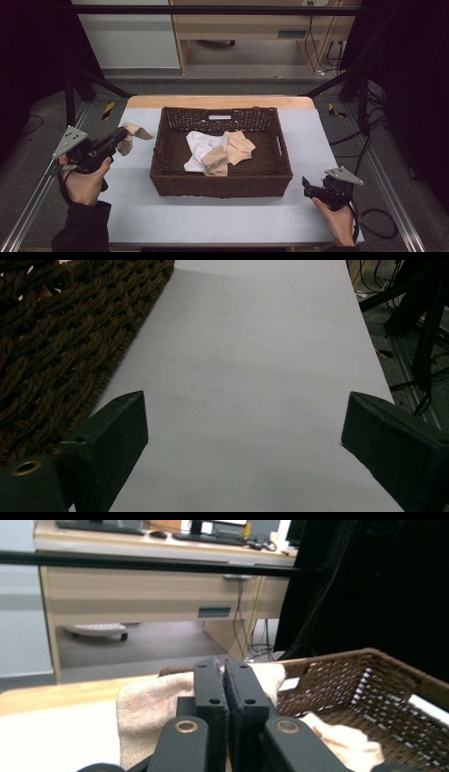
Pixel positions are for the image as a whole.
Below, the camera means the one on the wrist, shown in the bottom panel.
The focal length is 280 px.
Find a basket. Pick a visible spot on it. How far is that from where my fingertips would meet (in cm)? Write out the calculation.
Where the fingertips would meet: pixel (215, 685), depth ≈ 11.4 cm
Basket: pixel (394, 686), depth ≈ 43.8 cm
Forward = object depth − fingertip depth = 43.8 − 11.4 = 32.4 cm
Right of the fingertips ≈ 31.0 cm
Down from the fingertips ≈ 2.4 cm
Total distance = √(forward² + right² + down²) = √(32.4² + 31.0² + 2.4²) = 44.9 cm
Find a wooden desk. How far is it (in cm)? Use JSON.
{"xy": [164, 589], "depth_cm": 152.5}
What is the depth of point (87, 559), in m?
1.002
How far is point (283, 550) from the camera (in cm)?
177.6
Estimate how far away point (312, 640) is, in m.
1.635
